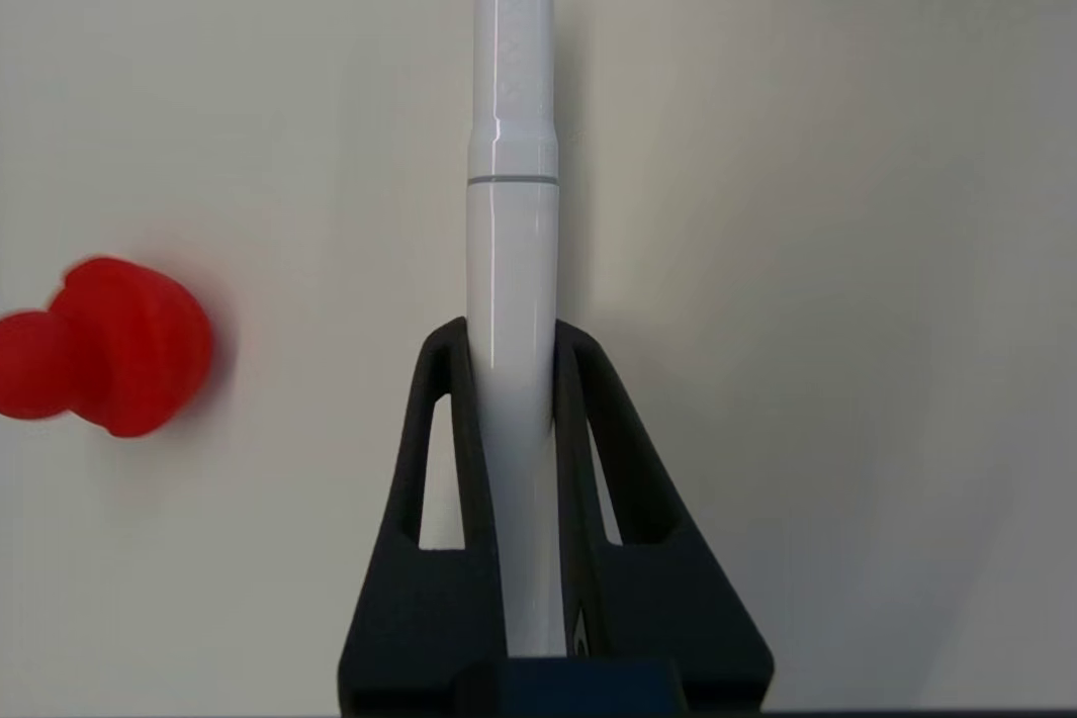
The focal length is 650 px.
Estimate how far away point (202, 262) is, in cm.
18.2
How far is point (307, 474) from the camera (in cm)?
18.3
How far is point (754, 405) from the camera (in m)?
0.138
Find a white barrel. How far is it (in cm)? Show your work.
Pixel: (513, 304)
Opposite edges: (468, 328), (554, 327)
Span in pixels = sqrt((554 - 468)**2 + (328 - 327)**2) = 86 px
Actual span ~ 1.6 cm
Distance from the camera = focal length * actual span / span in pixels = 650 * 1.6 / 86 = 12.1 cm
